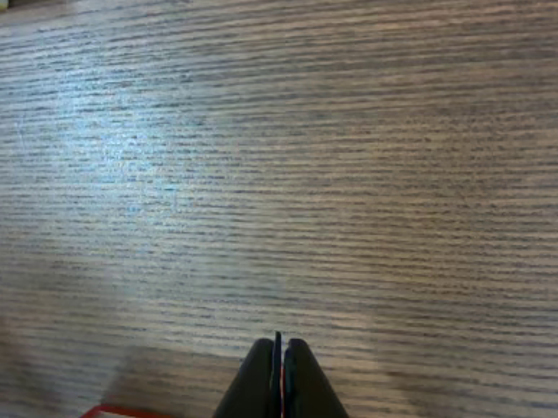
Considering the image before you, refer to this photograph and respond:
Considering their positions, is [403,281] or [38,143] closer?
[403,281]

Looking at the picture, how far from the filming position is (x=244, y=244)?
12.9 centimetres

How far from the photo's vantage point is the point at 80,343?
0.148m

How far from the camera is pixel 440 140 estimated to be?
11.2 centimetres

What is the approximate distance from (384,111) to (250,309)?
6.4 centimetres

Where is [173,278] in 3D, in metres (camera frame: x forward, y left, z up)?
(0.136, 0.030, -0.020)

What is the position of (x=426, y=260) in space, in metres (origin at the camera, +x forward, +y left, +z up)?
(0.115, -0.036, -0.012)

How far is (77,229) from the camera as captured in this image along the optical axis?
14.4 centimetres

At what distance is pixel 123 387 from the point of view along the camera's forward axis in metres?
0.145

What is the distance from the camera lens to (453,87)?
0.109 metres

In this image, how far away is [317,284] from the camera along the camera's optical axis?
0.124 metres

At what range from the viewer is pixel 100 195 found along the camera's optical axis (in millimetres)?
141

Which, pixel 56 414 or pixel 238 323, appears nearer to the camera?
pixel 238 323

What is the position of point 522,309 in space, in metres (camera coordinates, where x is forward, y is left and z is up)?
(0.110, -0.057, -0.024)

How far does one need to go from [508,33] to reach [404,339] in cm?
7.7

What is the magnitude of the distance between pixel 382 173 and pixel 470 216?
0.023m

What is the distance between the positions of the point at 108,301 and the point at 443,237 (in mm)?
99

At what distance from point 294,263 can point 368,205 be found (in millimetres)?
25

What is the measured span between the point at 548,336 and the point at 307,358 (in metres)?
0.064

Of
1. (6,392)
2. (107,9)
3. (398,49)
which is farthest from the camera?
(6,392)

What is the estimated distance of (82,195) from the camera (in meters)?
0.142

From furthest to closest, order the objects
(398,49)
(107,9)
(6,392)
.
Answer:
(6,392) > (107,9) > (398,49)

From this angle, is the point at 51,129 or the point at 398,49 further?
the point at 51,129
